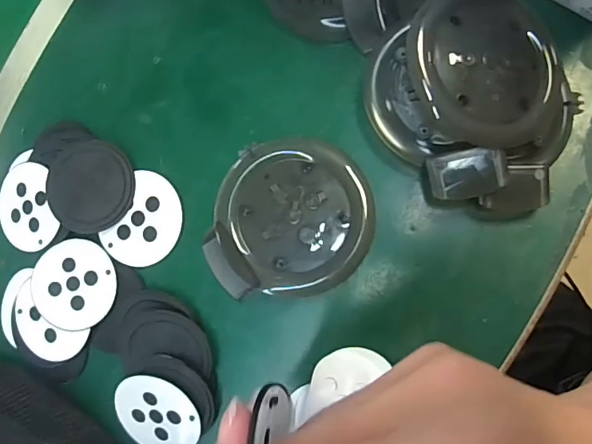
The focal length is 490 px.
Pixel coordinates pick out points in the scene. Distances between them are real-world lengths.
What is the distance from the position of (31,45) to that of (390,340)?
13.69 inches

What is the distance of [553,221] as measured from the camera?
0.860ft

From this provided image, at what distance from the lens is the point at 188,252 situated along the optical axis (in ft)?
0.995

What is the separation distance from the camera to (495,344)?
0.267 metres

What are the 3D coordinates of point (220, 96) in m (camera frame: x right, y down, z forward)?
(-0.048, -0.081, 0.308)

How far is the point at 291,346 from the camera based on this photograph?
0.937ft

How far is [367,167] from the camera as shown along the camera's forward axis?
287 millimetres

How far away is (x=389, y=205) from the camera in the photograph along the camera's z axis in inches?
11.10

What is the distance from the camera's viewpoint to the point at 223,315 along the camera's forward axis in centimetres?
29.6

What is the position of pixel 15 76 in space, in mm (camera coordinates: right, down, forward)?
(-226, -119, 337)

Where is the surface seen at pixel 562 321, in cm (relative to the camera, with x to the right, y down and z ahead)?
(24.5, 9.0, 39.3)

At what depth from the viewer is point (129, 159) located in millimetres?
312

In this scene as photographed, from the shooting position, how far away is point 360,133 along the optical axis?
0.290 meters
